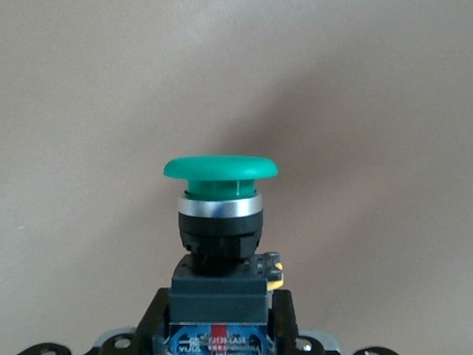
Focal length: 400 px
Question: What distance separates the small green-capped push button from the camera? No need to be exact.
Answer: Close to 13 cm.

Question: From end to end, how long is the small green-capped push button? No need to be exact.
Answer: Roughly 3 cm.

